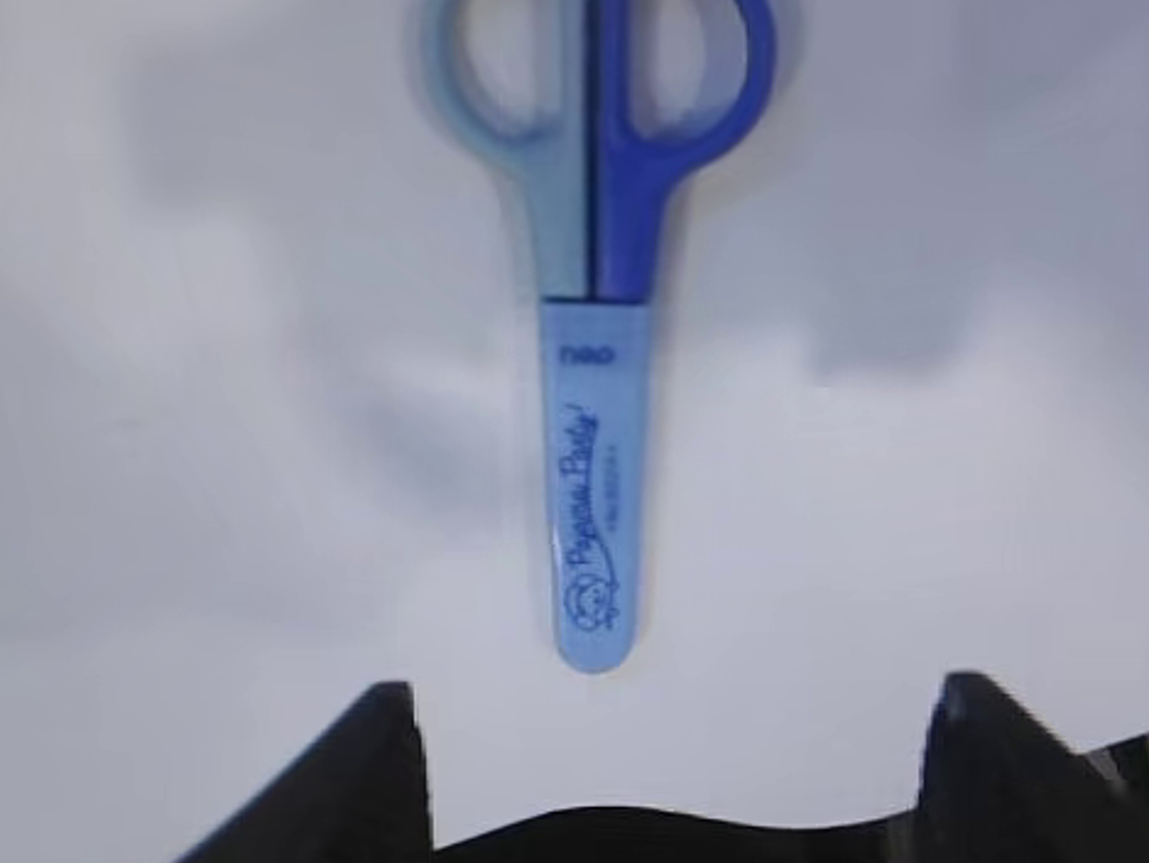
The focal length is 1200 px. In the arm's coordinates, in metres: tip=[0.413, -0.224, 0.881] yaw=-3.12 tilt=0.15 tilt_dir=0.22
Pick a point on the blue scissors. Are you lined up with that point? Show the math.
Blue scissors: at (603, 285)
Spot straight below the gripper: (736, 380)
Offset right in the image ≈ -0.021 m
Offset up in the image ≈ 0.017 m
Image right, in the arm's axes = (cos(yaw), sin(yaw)) = (cos(-3.12), sin(-3.12)) = (-1.000, -0.022)
Image up, in the arm's axes = (-sin(yaw), cos(yaw)) = (0.022, -1.000)
Move = offset right × image right + offset up × image up = -0.021 × (-1.000, -0.022) + 0.017 × (0.022, -1.000) = (0.021, -0.017) m
Goal = tip + move = (0.413, -0.224) + (0.021, -0.017) = (0.434, -0.241) m
Distance to move = √(0.021² + (-0.017)²) = 0.027 m
Lined up (within 0.02 m)? 0.027 ≥ 0.02, so no
